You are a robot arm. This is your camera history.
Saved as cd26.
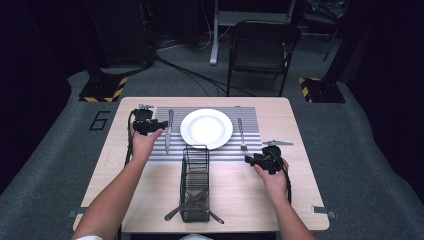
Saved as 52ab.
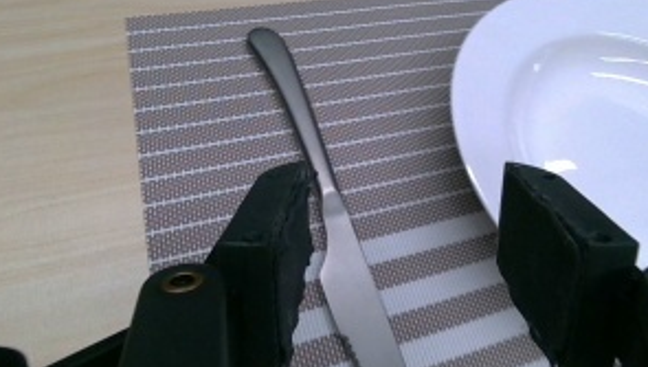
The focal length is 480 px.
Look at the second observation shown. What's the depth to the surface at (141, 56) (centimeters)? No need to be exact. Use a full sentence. Along the camera's viewing axis, the surface at (141, 56) is 25cm out.
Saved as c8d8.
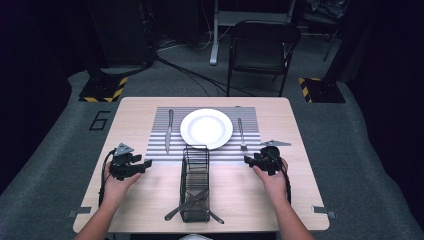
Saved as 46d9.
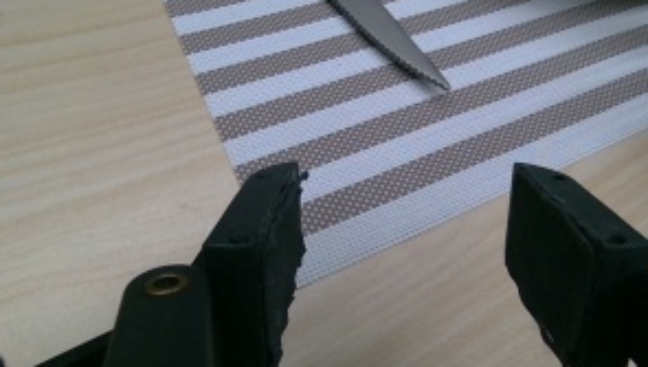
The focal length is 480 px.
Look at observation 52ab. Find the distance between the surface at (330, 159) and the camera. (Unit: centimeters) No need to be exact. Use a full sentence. The camera depth at the surface at (330, 159) is 23cm.
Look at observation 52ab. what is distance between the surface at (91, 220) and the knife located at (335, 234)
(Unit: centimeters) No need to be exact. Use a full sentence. The vector from the surface at (91, 220) to the knife located at (335, 234) has a length of 10cm.
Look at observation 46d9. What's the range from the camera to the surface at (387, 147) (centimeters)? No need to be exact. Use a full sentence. In camera coordinates, the surface at (387, 147) has a depth of 18cm.
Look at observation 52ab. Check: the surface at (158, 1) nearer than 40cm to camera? yes
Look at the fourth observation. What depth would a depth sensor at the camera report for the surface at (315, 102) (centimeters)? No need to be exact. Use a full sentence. The range from the camera to the surface at (315, 102) is 18cm.
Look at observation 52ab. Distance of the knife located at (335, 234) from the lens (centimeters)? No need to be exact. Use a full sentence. The camera sees the knife located at (335, 234) at a depth of 21cm.
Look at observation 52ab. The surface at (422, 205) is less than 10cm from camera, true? no
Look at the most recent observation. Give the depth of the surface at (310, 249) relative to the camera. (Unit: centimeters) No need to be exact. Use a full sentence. The surface at (310, 249) is at a depth of 15cm.
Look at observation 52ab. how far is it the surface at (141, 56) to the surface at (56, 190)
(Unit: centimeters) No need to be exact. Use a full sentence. A straight line from the surface at (141, 56) to the surface at (56, 190) would be 8cm long.
